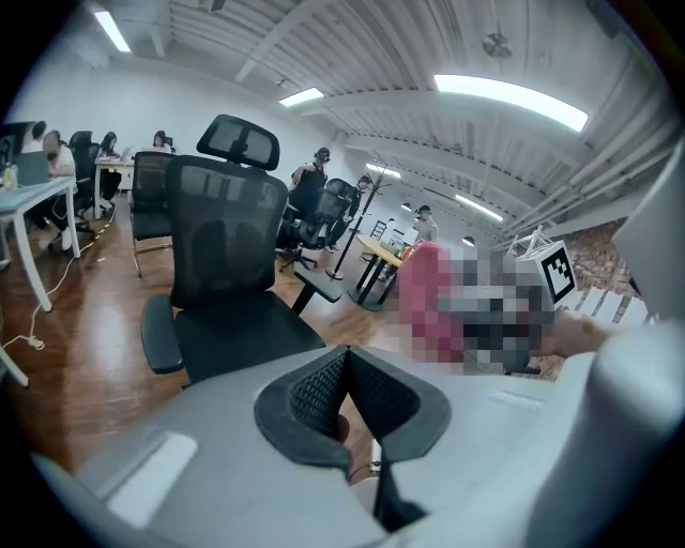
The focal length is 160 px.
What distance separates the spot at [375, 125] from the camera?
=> Close to 3.03 metres.
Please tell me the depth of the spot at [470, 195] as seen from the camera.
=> Maybe 3.65 metres.
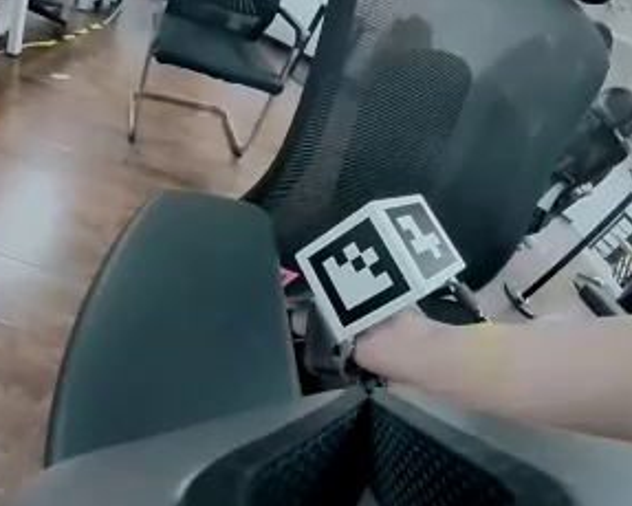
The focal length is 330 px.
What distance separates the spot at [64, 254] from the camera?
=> Close to 0.82 metres.
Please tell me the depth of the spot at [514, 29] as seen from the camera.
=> Maybe 0.32 metres.
